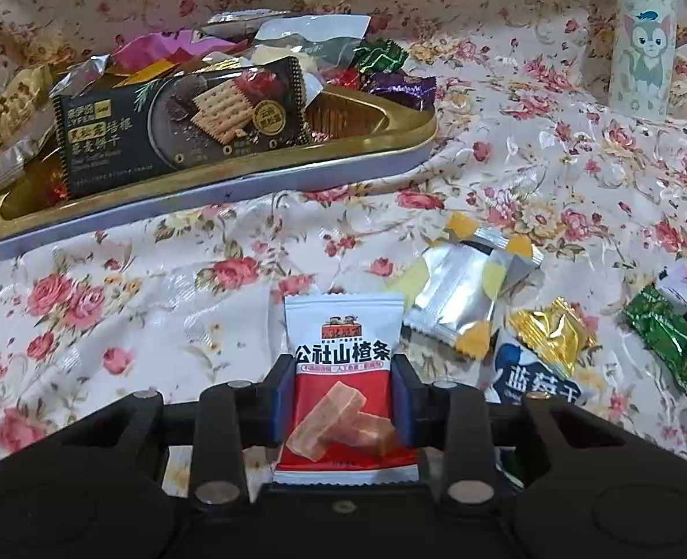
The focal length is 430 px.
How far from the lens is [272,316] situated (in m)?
0.185

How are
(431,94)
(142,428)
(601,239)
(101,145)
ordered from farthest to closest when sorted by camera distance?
(431,94)
(601,239)
(101,145)
(142,428)

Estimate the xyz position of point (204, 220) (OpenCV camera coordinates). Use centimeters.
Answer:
(-6.9, -2.9, 20.5)

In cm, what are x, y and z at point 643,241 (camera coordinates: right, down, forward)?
(18.5, -2.2, 21.8)

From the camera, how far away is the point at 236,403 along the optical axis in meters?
0.099

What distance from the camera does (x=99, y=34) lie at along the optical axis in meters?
0.283

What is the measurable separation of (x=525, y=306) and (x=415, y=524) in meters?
0.158

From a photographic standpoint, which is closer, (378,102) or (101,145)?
(101,145)

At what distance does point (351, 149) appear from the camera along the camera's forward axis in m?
0.215

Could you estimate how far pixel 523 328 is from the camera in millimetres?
159

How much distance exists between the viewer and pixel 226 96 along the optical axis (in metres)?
0.201

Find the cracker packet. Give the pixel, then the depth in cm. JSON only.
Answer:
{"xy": [181, 120], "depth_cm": 19.8}

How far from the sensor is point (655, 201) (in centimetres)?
24.1

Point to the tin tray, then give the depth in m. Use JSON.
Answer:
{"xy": [204, 190], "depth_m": 0.203}

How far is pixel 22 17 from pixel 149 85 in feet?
0.664

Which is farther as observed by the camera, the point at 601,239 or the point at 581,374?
the point at 601,239

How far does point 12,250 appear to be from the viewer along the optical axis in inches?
7.58

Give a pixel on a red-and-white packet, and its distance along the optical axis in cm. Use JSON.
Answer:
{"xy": [343, 351], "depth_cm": 15.4}

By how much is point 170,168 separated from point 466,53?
1.005 ft

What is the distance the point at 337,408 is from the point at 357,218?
0.114m
